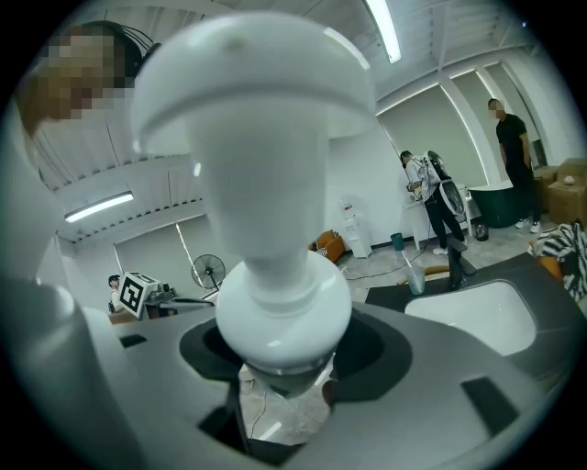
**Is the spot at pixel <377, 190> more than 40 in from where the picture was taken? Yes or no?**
Yes.

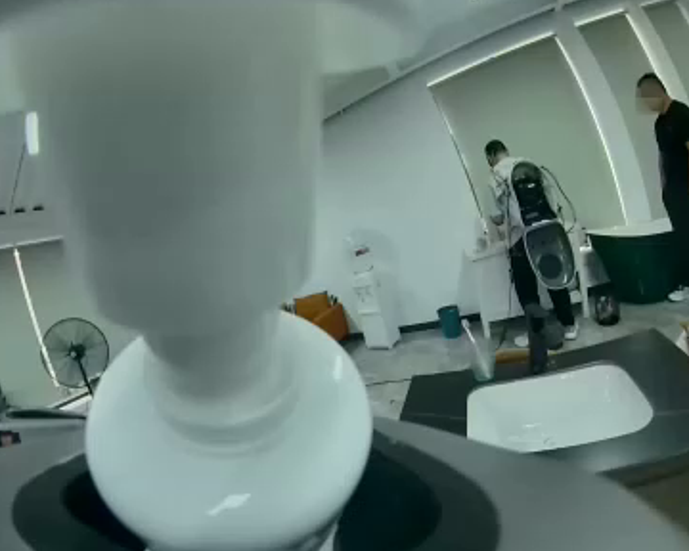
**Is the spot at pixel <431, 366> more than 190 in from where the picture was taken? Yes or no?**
No.

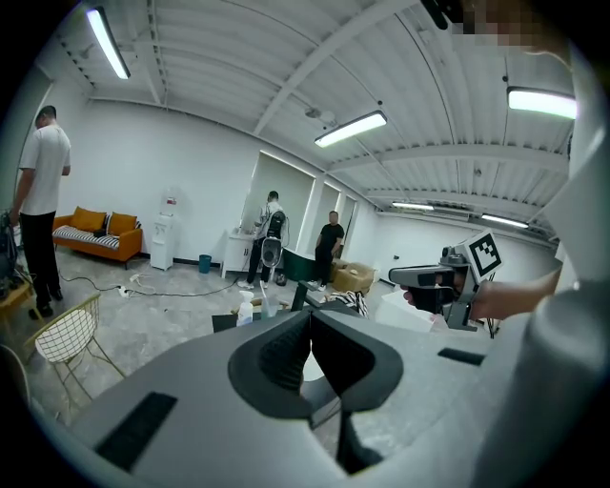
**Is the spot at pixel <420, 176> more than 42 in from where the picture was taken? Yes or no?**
Yes.

